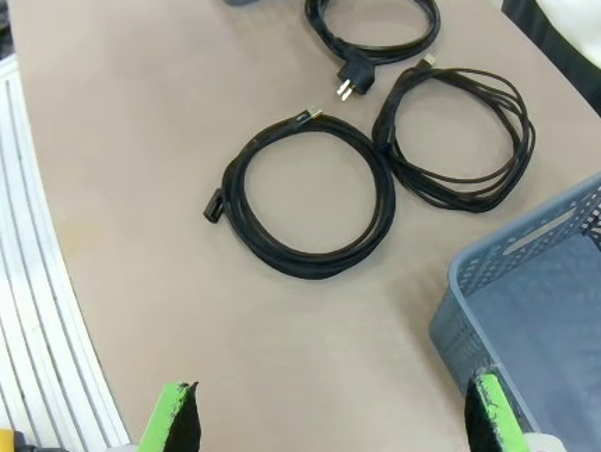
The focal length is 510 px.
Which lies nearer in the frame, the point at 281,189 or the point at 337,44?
the point at 281,189

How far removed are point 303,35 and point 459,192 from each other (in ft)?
0.88

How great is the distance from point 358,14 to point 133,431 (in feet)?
1.72

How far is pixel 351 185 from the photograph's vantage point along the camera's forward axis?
487mm

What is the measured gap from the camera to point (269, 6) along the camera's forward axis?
60.1 cm

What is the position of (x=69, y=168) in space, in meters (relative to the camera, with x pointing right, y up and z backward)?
(-0.252, 0.064, -0.512)

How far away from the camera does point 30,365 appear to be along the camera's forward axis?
22.03 inches

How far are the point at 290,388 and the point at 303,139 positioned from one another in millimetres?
246

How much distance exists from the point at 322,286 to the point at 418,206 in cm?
12.2

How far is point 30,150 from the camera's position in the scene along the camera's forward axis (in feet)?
2.30

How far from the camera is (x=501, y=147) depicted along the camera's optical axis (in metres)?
0.50

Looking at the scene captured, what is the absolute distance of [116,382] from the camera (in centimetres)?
41.6

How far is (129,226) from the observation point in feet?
1.57

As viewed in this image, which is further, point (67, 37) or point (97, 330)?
point (67, 37)

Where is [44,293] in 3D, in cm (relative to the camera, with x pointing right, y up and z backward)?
(-33.5, -8.4, -60.0)

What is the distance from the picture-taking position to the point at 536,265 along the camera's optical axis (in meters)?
0.44

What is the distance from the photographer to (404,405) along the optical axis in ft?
1.31

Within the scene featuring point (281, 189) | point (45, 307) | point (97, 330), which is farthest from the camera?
point (45, 307)

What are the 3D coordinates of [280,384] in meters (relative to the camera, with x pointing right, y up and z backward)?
(-0.018, -0.132, -0.411)

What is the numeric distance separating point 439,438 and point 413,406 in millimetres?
36

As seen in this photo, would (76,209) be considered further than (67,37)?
No

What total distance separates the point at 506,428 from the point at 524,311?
1.177ft

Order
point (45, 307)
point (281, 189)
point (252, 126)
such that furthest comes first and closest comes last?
1. point (45, 307)
2. point (252, 126)
3. point (281, 189)
